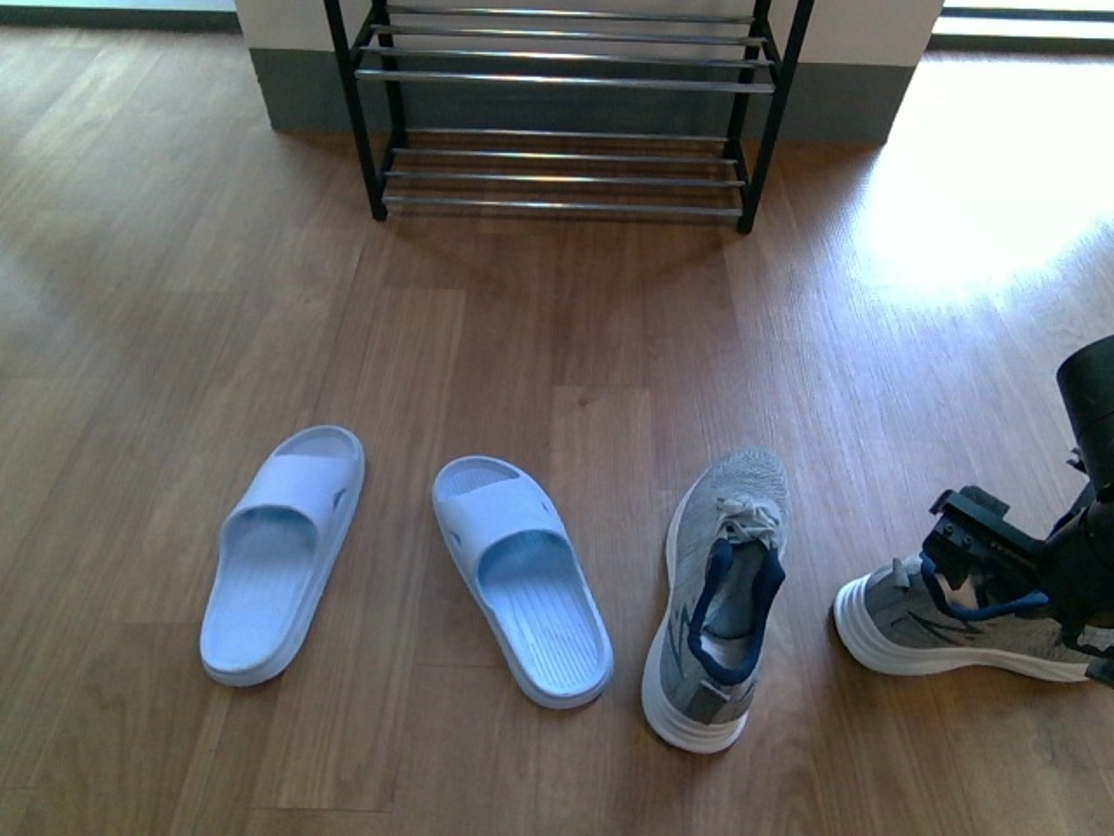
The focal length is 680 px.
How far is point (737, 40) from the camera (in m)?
0.941
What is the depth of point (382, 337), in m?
0.791
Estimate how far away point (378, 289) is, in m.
0.836
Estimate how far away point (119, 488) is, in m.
0.668
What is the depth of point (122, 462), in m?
0.682
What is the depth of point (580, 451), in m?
0.687
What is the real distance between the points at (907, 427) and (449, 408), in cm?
49.8
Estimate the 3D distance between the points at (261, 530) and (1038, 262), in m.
1.017
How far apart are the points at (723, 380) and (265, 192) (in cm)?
69.6
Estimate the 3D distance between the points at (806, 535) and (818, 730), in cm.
17.7
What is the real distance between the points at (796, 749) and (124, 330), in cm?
82.4
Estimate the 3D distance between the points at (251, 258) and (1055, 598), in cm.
88.5
